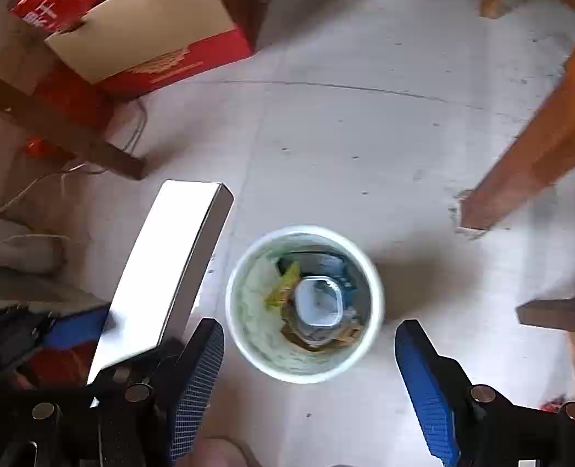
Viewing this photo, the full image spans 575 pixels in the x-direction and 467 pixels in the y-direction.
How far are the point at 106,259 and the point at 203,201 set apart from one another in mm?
600

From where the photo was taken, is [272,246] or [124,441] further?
[272,246]

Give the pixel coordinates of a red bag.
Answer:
(49, 3)

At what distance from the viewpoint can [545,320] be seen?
0.36 m

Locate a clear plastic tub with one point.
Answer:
[319,302]

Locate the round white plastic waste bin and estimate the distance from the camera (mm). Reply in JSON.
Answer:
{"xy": [241, 319], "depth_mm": 406}

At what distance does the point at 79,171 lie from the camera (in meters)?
0.75

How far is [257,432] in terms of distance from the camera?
526 millimetres

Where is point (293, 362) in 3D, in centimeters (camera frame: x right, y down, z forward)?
(0.6, 16.3, 40.6)

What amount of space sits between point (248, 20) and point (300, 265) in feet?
1.86

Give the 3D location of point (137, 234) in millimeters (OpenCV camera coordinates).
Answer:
(-314, 0, 659)

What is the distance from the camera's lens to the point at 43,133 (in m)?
0.43

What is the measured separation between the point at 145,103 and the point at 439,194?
26.68 inches

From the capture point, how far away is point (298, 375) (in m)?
0.36

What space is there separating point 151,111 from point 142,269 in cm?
65.5

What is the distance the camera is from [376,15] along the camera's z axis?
619mm

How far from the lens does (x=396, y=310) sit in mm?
509

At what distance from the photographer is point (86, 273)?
2.237 ft

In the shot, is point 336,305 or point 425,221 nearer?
point 336,305

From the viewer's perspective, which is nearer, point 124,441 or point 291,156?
point 124,441
